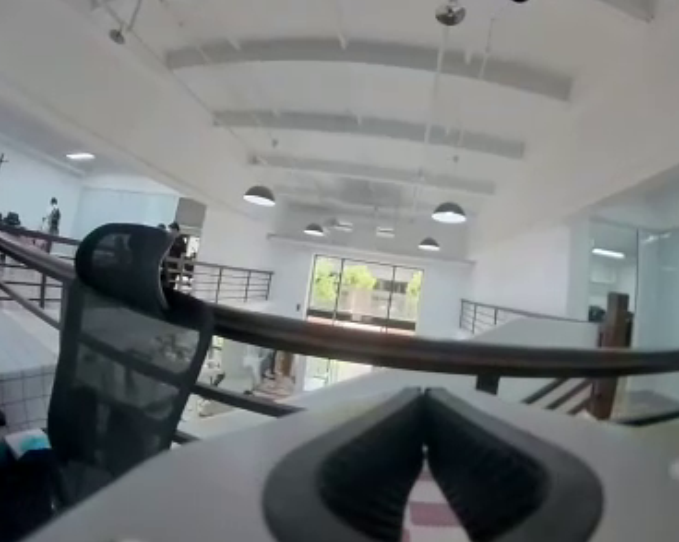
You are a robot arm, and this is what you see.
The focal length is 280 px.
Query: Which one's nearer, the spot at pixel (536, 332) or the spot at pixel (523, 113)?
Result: Between the spot at pixel (536, 332) and the spot at pixel (523, 113), the one that comes first in depth is the spot at pixel (536, 332).
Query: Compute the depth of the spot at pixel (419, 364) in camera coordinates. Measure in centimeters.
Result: From the viewpoint of this photo, the spot at pixel (419, 364) is 61 cm away.
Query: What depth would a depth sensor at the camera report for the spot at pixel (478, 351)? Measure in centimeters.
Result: Measured from the camera, the spot at pixel (478, 351) is 58 cm away.
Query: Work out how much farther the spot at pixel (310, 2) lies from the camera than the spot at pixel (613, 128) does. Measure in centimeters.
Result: The front-to-back separation from the spot at pixel (613, 128) back to the spot at pixel (310, 2) is 52 cm.
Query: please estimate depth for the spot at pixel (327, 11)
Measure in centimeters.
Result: The z-distance from the camera to the spot at pixel (327, 11) is 226 cm.
